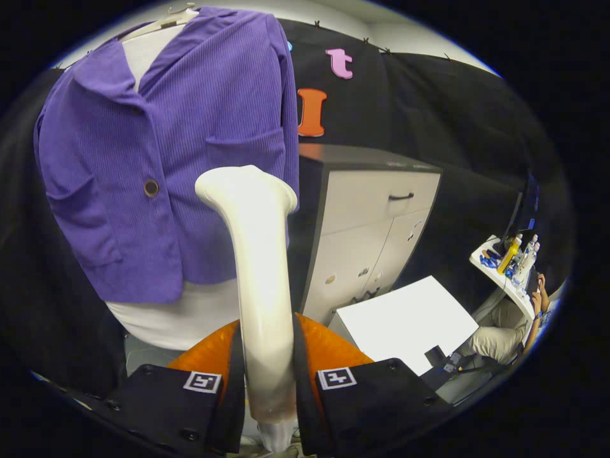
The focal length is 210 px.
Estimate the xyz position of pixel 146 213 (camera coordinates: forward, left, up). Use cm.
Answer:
(21.7, 20.7, 2.7)

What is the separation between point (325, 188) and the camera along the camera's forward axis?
1.226 ft

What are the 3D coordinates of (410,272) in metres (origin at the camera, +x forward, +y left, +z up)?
(1.404, -0.815, -0.359)

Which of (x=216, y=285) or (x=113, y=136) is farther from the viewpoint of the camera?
(x=216, y=285)

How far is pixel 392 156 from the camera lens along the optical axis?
633mm

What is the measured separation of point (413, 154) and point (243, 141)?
1320 millimetres

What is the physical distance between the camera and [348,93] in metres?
0.954

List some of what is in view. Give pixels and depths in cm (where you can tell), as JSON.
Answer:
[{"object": "purple corduroy jacket", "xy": [176, 159], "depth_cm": 21.9}, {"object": "grey cabinet", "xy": [366, 229], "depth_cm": 52.0}, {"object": "garment steamer", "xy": [258, 267]}, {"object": "small shelf", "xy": [513, 293]}, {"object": "white dress form", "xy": [189, 312], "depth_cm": 33.3}]

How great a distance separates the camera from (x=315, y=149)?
505mm

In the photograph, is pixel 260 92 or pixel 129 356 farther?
pixel 129 356

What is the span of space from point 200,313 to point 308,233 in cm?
29.7

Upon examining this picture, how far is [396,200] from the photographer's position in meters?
0.498

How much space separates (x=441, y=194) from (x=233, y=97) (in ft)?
4.384

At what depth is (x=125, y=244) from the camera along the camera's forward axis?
0.219 m

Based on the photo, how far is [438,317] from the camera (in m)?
0.589

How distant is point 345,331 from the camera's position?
1.760ft

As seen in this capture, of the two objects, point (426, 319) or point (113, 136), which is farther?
point (426, 319)

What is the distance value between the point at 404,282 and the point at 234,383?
163.6 cm
